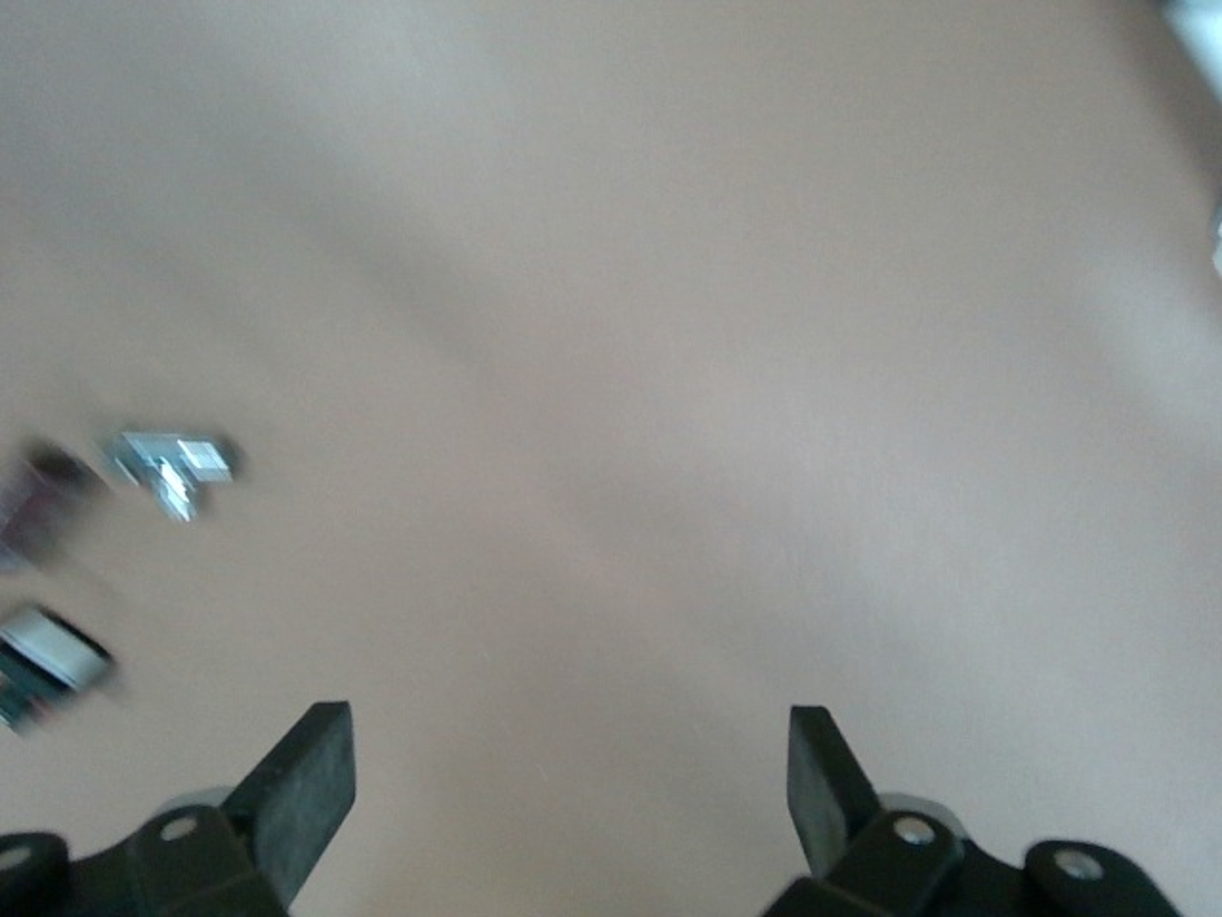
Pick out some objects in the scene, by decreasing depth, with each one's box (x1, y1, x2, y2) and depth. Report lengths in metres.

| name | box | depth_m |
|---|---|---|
| shiny silver metal object | [0, 606, 115, 732] | 0.379 |
| shiny silver metal object | [105, 432, 235, 522] | 0.365 |
| dark purple object | [0, 447, 97, 573] | 0.361 |

